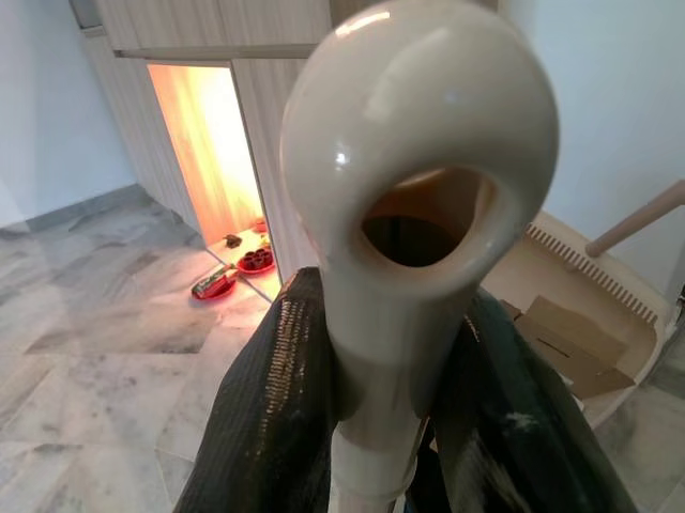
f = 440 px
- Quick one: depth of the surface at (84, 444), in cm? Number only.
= 100.5
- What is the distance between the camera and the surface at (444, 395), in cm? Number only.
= 7.4
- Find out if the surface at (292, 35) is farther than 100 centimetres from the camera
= No
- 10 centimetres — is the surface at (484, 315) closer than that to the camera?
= Yes
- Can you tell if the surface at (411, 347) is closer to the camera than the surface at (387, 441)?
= Yes
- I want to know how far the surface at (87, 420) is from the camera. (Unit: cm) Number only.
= 106.1
